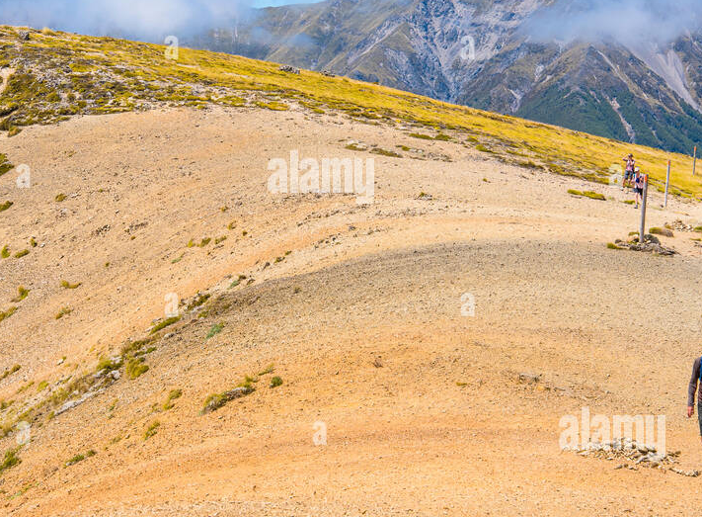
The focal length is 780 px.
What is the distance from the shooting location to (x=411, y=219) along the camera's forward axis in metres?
36.5

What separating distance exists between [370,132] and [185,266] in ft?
97.2

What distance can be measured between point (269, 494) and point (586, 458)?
762cm

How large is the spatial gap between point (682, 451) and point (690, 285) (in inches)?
565

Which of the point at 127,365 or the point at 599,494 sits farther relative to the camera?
the point at 127,365

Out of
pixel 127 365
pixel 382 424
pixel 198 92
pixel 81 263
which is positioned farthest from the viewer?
pixel 198 92

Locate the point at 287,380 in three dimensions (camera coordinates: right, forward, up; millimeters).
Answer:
(-1937, 23731, -3669)

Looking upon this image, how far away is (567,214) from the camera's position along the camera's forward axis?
42393 mm

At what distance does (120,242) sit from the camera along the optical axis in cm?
4204

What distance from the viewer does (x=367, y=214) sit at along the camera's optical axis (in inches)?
1484

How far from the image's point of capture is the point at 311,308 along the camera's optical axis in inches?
1105

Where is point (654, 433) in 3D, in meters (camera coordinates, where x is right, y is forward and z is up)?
(7.79, 20.60, -4.48)

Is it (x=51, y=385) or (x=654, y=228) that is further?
(x=654, y=228)

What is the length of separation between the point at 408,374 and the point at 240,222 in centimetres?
1885

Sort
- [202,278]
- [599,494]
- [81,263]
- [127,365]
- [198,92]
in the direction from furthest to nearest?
[198,92] > [81,263] > [202,278] > [127,365] > [599,494]

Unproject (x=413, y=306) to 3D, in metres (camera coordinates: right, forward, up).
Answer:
(2.15, 27.37, -1.67)

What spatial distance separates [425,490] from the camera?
1717 cm

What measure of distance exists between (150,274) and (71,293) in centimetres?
453

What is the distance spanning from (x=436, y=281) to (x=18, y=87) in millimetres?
57683

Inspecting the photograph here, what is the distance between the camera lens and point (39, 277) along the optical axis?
1613 inches

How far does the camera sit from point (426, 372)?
23316 mm

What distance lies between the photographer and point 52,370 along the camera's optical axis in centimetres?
3062

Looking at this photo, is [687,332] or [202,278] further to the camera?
[202,278]
